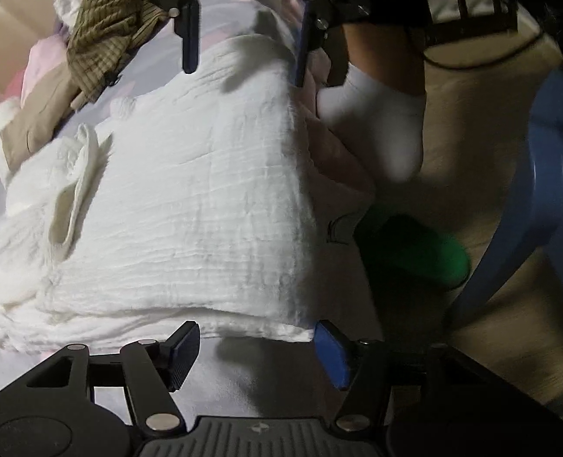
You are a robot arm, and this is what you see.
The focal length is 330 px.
green slipper (x, y): (x=414, y=252)
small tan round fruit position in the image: can't see any small tan round fruit
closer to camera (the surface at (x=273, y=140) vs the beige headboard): not in the image
can see the white crinkled garment: YES
can see the white sock: YES
